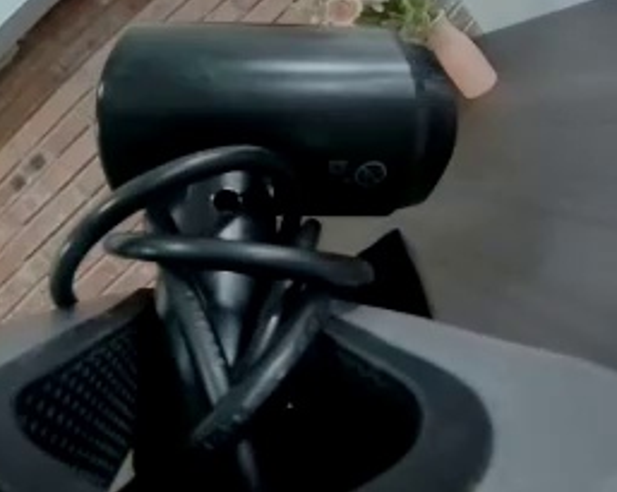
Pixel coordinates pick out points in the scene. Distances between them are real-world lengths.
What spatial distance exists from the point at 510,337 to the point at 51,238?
850mm

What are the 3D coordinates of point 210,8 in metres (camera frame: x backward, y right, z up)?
(-0.656, -0.202, 0.515)

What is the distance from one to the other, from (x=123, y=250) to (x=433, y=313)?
294 mm

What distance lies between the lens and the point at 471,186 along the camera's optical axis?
0.400 metres

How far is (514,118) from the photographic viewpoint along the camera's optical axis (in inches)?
16.00

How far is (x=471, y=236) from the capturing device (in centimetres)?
35.7

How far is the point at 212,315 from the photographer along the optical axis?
3.76 inches

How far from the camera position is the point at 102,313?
0.087 metres

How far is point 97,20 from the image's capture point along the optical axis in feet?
1.931

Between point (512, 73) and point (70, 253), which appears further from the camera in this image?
point (512, 73)

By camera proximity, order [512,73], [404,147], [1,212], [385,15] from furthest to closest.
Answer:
[1,212], [512,73], [385,15], [404,147]

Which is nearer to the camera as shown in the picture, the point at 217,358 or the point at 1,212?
the point at 217,358

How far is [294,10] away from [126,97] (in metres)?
0.785

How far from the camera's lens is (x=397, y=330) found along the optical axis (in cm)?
9.4

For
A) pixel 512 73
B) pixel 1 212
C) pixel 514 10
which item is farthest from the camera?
pixel 514 10

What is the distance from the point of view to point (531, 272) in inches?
11.21

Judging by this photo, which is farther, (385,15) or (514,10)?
(514,10)

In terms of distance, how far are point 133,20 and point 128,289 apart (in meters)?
0.627

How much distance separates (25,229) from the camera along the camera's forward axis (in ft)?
2.265

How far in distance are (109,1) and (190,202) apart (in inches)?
31.58

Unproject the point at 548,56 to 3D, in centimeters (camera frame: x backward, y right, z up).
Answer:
(-41.5, 33.3, 21.9)

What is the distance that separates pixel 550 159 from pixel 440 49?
0.232 m

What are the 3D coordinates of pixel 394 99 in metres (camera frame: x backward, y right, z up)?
(-0.105, 0.028, 0.042)
